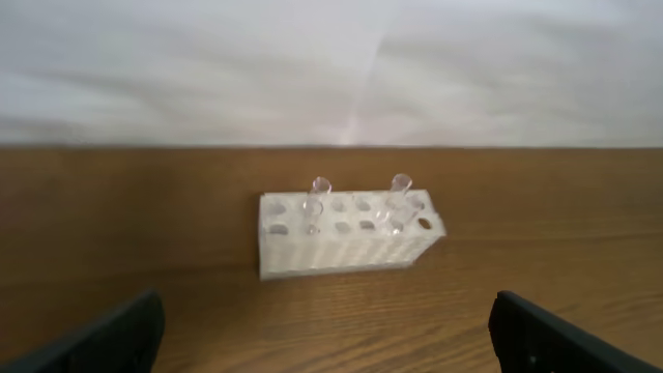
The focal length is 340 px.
What's the camera depth reading for pixel (28, 267) (cm)?
33.4 centimeters

Which of pixel (203, 202) and pixel (630, 123) is the camera farther from?
pixel (630, 123)

Which is closest to the camera between pixel (631, 112) and pixel (633, 44)?
pixel (633, 44)

what depth is pixel (268, 96) at
I need it in cm.
39.9 centimeters

Any idea how far pixel (203, 202) is from pixel (559, 250) (cm)?
49.5 centimeters

Please report the distance between the lens and pixel (559, 250). I need it in cm.
47.6 centimeters

